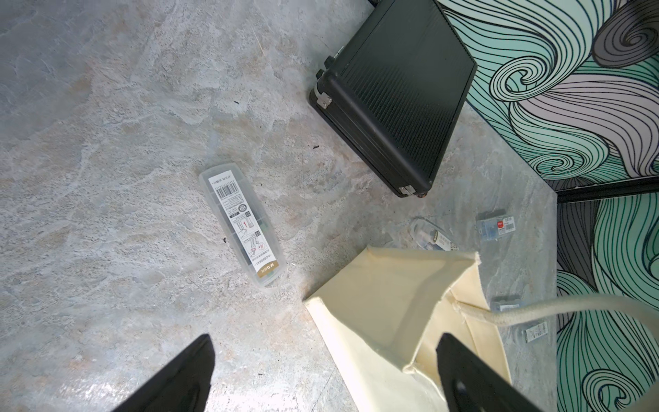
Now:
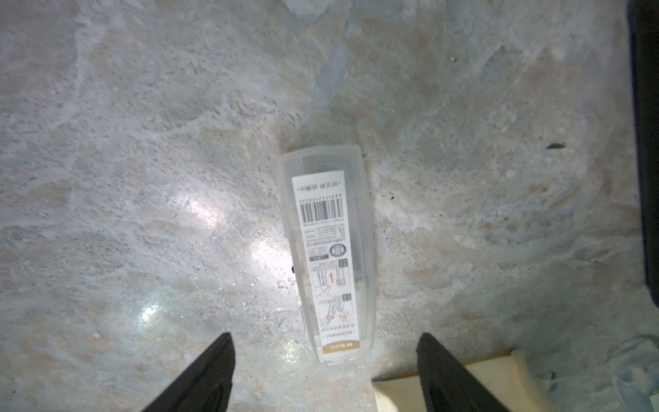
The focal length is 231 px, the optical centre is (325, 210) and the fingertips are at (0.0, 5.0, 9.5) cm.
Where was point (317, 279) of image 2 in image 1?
[238, 227]
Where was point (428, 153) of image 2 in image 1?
[267, 161]
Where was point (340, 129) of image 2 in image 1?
[224, 161]
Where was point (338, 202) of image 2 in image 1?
[233, 184]
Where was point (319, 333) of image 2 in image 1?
[251, 262]
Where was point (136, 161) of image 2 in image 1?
[116, 203]
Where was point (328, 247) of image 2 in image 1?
[237, 207]
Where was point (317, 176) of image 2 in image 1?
[219, 175]
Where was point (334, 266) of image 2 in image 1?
[244, 217]
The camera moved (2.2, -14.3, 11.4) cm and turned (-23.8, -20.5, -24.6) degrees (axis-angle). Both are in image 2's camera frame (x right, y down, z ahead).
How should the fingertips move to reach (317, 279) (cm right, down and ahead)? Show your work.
Match in image 1: (238, 227)
Lens distortion: small
Without the rotation = (238, 227) rotated by (23.8, 20.5, 24.6) degrees = (342, 110)
Parallax in y = 110 - 279 = -169 px
Pixels from centre = 110 - 210 = -100 px
Depth = (focal length × move down - pixels from centre × move ahead) / parallax = (231 × (-14.3) - (-100) × 11.4) / (-169) = (-3303.3 - (-1140)) / (-169) = -2163.3 / (-169) = 12.8 cm
Right of the camera ≈ -0.4 cm
Down from the camera ≈ 3.6 cm
Offset = (right, down, depth) - fingertips = (-0.4, 3.6, 12.8) - (0.0, 5.0, 9.5) = (-0.4, -1.4, 3.3) cm
If I closed now, would that point be between the fingertips? no
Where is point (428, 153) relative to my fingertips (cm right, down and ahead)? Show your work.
Match in image 1: (267, 161)
Lens distortion: small
Without the rotation = (267, 161) rotated by (23.8, 20.5, 24.6) degrees = (401, 40)
Parallax in y = 40 - 153 = -113 px
Pixels from centre = 40 - 210 = -170 px
Depth = (focal length × move down - pixels from centre × move ahead) / parallax = (231 × (-14.3) - (-170) × 11.4) / (-113) = (-3303.3 - (-1938)) / (-113) = -1365.3 / (-113) = 12.1 cm
Right of the camera ≈ 5.4 cm
Down from the camera ≈ -2.8 cm
Offset = (right, down, depth) - fingertips = (5.4, -2.8, 12.1) - (0.0, 5.0, 9.5) = (5.4, -7.8, 2.6) cm
If I closed now, would that point be between the fingertips? no
